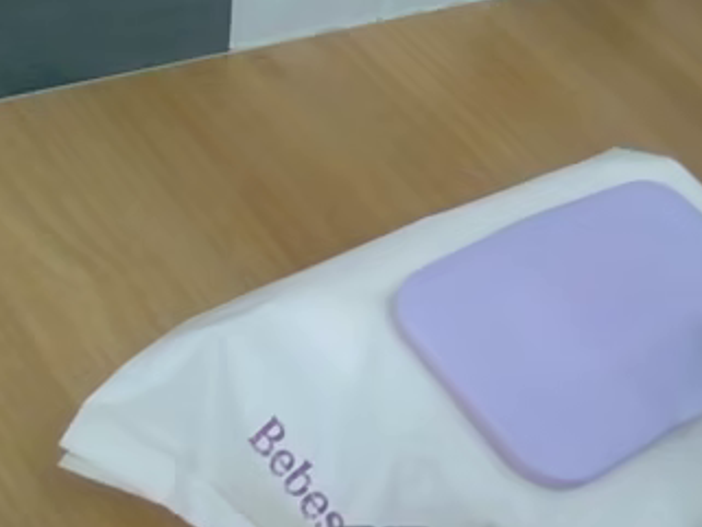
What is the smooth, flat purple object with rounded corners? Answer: A plastic flip-top lid
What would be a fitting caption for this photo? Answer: A white pack of wipes with a lilac lid rests on a wooden surface.
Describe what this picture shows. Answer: A soft white packet with a light purple lid and purple lettering lies on a brown wood-grain surface, with dark grey and white areas at the top left.
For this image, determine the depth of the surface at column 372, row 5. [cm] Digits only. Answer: 40.7
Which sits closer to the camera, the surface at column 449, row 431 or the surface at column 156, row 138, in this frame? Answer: surface at column 449, row 431
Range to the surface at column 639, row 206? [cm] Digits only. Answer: 24.1
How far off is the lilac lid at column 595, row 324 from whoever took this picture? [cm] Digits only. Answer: 20.5
